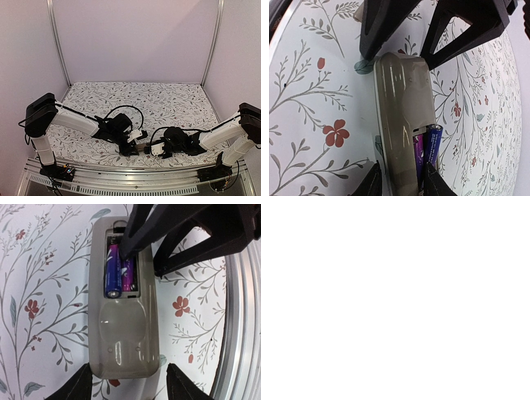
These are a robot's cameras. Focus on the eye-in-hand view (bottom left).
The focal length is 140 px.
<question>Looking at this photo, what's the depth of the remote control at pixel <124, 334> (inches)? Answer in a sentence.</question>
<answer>Relative to the camera, the remote control at pixel <124, 334> sits at a depth of 3.4 inches.</answer>
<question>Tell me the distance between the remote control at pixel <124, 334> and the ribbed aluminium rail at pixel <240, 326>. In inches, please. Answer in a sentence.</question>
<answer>The direct distance between the remote control at pixel <124, 334> and the ribbed aluminium rail at pixel <240, 326> works out to 5.6 inches.</answer>
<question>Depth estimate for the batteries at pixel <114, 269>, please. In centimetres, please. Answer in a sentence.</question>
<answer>In camera coordinates, the batteries at pixel <114, 269> has a depth of 8.9 centimetres.</answer>
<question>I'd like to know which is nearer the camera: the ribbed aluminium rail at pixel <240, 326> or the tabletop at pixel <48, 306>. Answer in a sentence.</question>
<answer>For the ribbed aluminium rail at pixel <240, 326> versus the tabletop at pixel <48, 306>, closer to the camera is the tabletop.</answer>
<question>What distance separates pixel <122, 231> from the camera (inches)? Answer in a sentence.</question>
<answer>Pixel <122, 231> lies at roughly 4.1 inches from the camera.</answer>
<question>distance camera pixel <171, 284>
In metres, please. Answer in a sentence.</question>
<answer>Seen from the camera, pixel <171, 284> lies at a depth of 0.122 metres.</answer>
